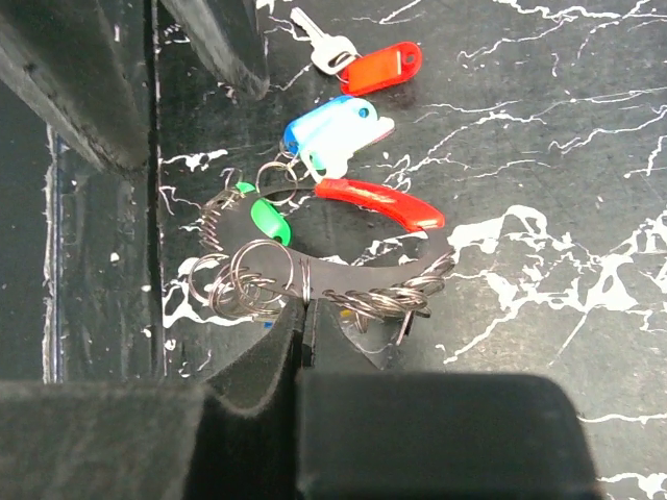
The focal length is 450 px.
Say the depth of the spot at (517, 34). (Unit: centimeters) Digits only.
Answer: 25
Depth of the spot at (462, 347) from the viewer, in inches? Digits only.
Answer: 9
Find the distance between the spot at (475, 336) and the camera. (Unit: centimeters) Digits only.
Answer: 23
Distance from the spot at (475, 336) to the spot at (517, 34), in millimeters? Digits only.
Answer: 165
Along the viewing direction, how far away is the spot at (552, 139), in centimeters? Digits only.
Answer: 24
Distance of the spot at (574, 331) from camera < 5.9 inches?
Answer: no
